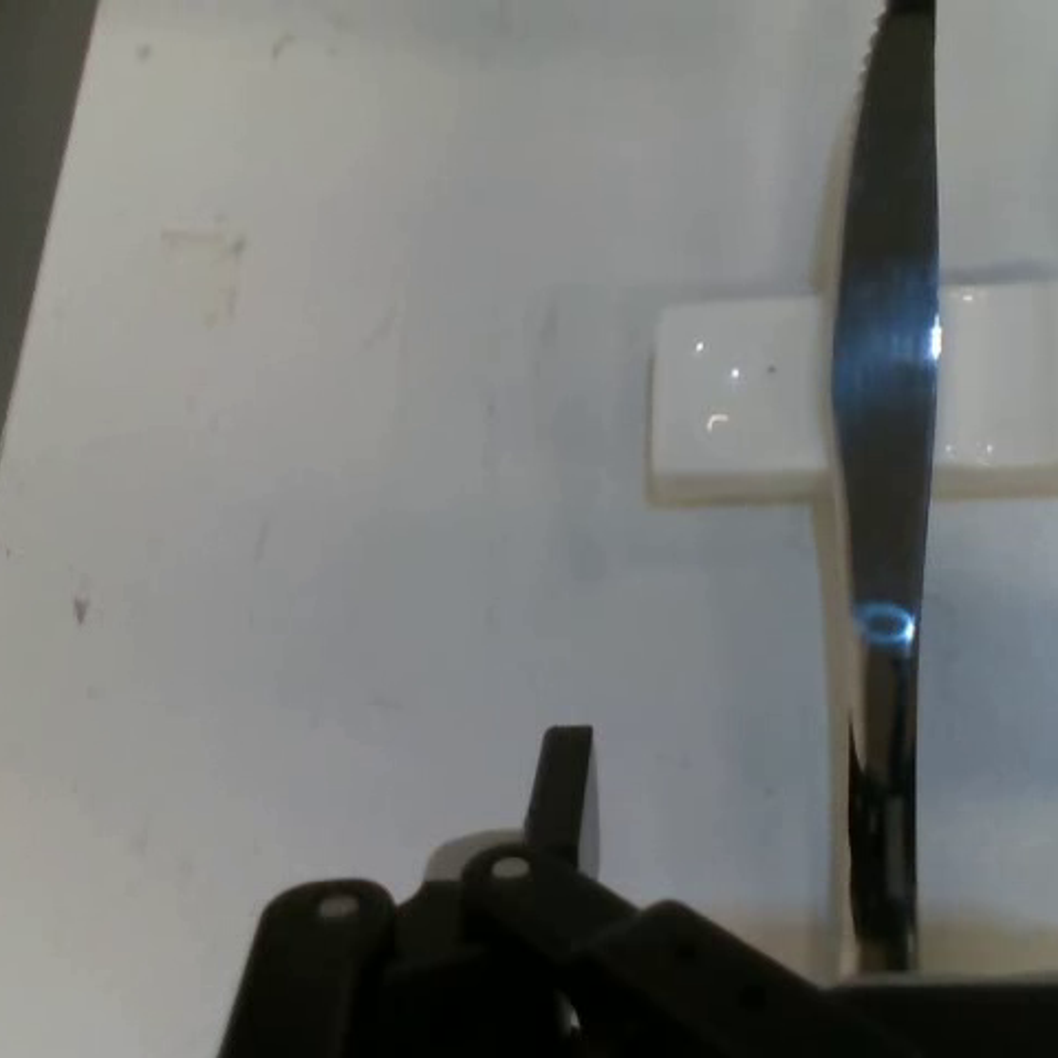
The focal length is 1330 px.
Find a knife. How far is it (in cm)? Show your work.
Position in the image: (889, 285)
Edges: (840, 482), (928, 486)
Size in the image = sqrt((928 - 840)^2 + (486 - 482)^2) = 88 px
True size ≈ 1.4 cm
Distance = focal length * true size / size in the image = 1330 * 1.4 / 88 = 21.2 cm
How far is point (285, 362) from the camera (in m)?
0.265
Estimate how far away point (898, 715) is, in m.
0.219
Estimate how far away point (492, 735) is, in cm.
24.0
